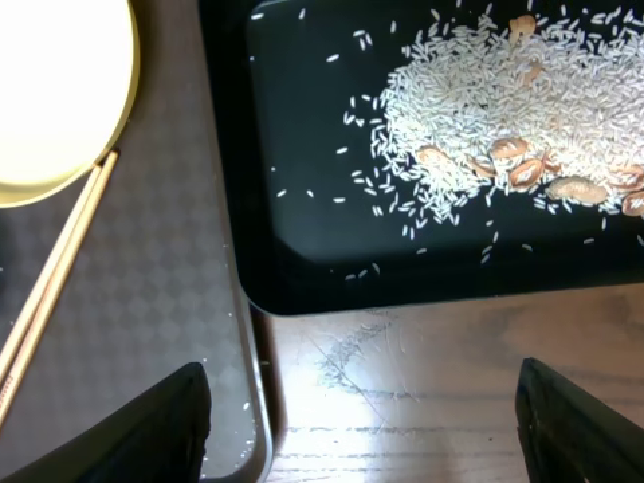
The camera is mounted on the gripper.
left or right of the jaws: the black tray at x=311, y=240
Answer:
Left
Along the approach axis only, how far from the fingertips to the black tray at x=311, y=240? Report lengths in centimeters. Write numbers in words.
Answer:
Seventeen centimetres
